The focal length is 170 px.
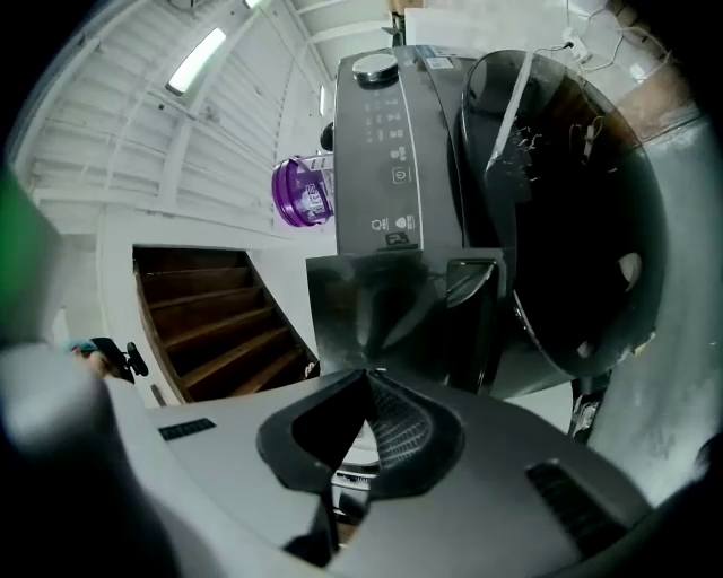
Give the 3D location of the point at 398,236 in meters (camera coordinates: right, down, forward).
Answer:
(0.032, -0.052, 0.167)

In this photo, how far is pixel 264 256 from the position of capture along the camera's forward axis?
5.975 feet

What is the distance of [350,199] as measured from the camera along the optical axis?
172 mm

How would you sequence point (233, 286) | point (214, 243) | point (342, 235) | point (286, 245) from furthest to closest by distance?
point (286, 245) → point (233, 286) → point (214, 243) → point (342, 235)

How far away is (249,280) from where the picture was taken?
1712 mm

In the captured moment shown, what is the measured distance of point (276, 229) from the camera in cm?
238.2

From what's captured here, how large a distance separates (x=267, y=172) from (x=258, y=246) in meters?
1.342

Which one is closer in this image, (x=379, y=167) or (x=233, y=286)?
(x=379, y=167)

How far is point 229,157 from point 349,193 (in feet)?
8.317

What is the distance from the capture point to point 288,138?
7.976ft

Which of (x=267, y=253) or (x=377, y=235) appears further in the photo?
(x=267, y=253)

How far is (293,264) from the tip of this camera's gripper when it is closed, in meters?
1.872

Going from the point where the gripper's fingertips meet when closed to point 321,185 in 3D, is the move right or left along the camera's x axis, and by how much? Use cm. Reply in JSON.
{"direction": "left", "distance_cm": 7.7}

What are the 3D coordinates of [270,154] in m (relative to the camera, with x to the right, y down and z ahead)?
(-1.539, -2.148, 2.116)

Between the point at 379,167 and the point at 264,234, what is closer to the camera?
the point at 379,167

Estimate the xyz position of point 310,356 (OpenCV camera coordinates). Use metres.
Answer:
(-0.615, 0.744, 1.740)

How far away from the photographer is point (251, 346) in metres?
1.247

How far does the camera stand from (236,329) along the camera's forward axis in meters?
1.226

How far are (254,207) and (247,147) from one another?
34.40 inches

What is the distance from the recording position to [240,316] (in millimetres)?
1338

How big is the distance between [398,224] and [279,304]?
1.909m

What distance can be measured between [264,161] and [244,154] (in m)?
0.432

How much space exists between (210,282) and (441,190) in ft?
6.050

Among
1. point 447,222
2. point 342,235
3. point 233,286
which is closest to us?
point 447,222

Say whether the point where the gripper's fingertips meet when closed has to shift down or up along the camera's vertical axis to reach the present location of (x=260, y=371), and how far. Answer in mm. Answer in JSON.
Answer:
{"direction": "down", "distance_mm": 659}

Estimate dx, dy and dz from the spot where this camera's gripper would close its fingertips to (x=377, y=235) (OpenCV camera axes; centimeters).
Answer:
(1.9, -10.7, 6.5)

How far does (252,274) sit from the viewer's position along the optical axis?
175.6 centimetres
